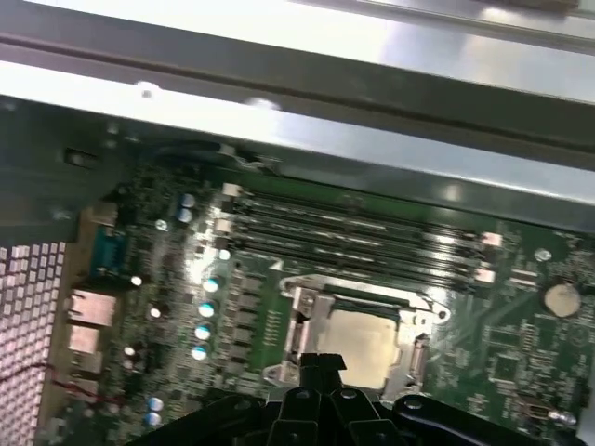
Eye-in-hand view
I'm trying to figure out if pixel column 181, row 110 or pixel column 419, row 205 is closer to the camera. Which?
Pixel column 181, row 110
camera to the cpu at column 367, row 339 distance pls
217 mm
how far apart pixel column 181, row 268 and the cpu at column 367, row 339
120 mm
